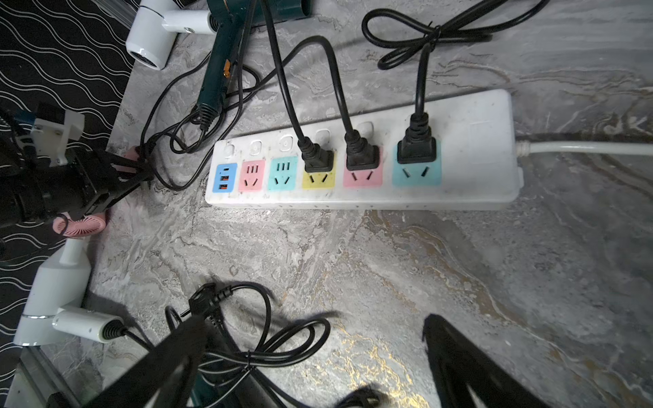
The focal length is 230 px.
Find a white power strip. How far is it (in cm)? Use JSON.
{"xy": [472, 177], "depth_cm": 15.9}
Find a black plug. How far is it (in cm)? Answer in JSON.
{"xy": [364, 159], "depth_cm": 18.4}
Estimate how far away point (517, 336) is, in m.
0.153
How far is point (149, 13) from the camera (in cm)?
42.9
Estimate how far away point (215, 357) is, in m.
0.082
